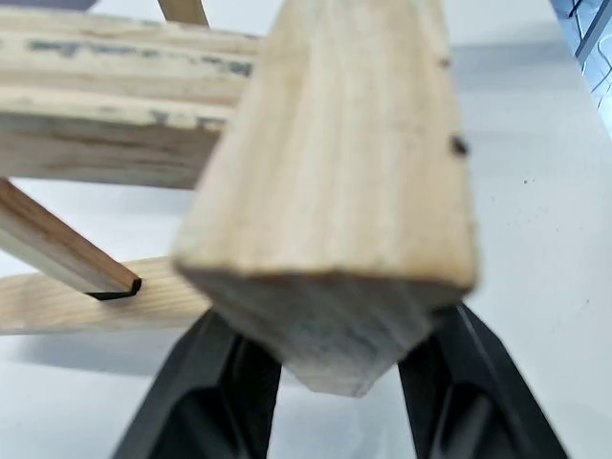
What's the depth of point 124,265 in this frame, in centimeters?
Around 16.4 centimeters.
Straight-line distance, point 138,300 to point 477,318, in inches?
Around 6.3 inches.
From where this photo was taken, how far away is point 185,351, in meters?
Around 0.062 meters.
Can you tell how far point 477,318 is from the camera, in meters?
Around 0.071 meters.
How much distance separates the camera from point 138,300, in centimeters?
Around 15.6 centimeters.
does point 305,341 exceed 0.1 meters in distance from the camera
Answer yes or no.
No.
